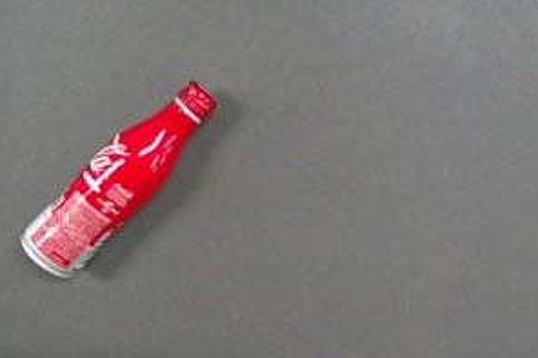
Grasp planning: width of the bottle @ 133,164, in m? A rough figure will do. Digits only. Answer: 0.05
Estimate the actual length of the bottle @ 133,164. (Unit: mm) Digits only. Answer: 189
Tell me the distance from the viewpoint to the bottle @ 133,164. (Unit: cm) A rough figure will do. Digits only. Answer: 54
